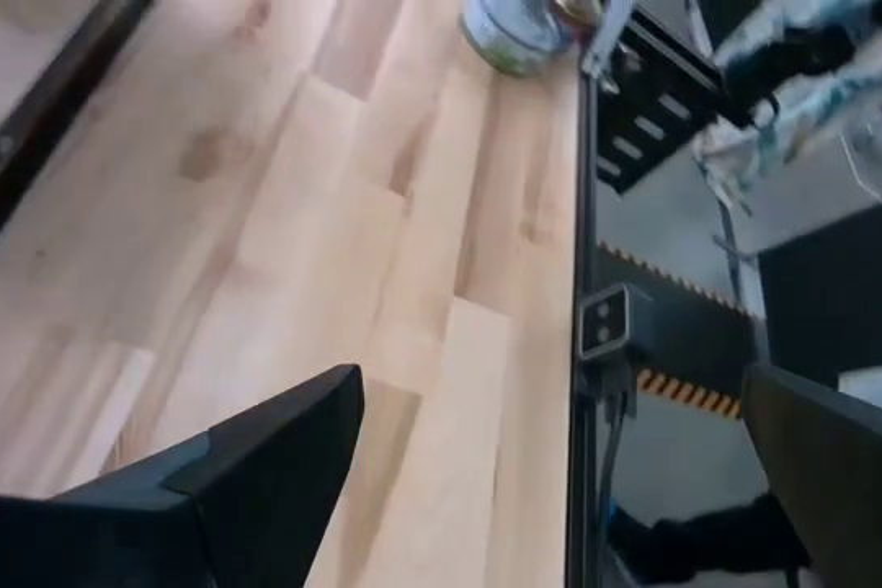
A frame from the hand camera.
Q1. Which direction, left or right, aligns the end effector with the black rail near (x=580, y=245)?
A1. right

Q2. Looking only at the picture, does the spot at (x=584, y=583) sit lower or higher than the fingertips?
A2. lower

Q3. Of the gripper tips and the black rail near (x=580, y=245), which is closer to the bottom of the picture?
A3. the gripper tips

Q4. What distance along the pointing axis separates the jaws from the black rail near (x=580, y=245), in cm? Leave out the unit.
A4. 31.4

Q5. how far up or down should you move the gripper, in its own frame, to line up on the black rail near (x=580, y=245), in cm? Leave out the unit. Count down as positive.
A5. 4.9

